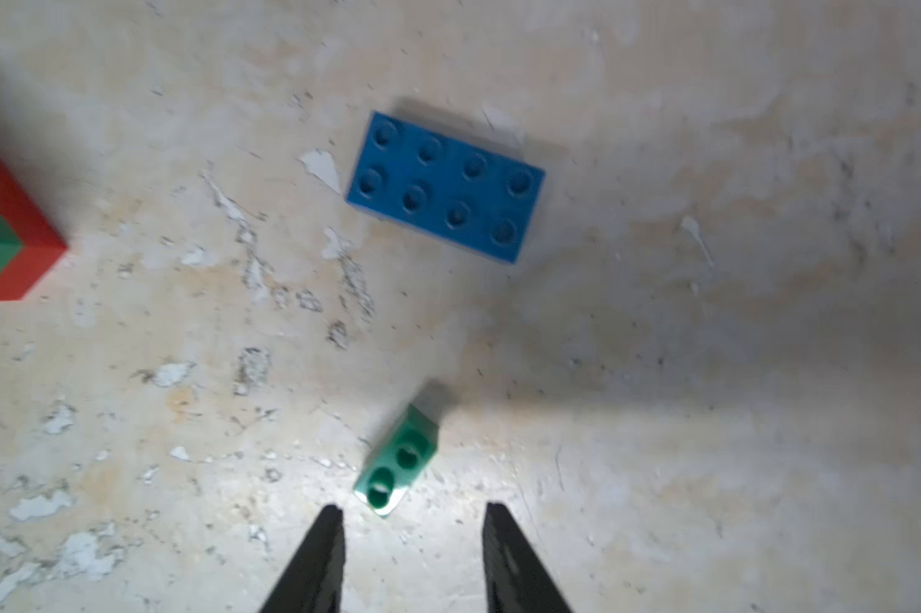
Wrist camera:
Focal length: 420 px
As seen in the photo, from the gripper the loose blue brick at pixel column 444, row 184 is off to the right.
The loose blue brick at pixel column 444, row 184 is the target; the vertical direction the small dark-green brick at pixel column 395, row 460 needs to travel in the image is up.
